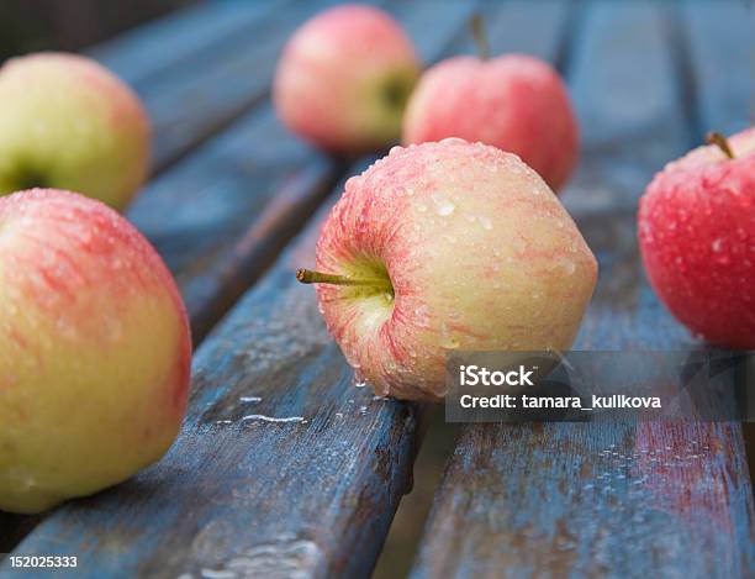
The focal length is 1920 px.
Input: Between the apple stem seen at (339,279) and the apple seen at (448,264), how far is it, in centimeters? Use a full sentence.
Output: A straight line from the apple seen at (448,264) to the apple stem seen at (339,279) would be 3.7 centimeters long.
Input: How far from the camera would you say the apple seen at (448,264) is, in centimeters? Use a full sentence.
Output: The camera is separated from the apple seen at (448,264) by 46.5 centimeters.
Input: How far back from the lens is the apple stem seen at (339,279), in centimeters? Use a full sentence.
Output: The depth of the apple stem seen at (339,279) is 49.0 centimeters.
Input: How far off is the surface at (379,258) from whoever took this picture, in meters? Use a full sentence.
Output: The distance between the lens and the surface at (379,258) is 0.485 meters.
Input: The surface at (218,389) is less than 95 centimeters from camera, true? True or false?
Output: true
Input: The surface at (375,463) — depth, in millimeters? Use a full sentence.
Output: The surface at (375,463) is at a depth of 442 millimeters.
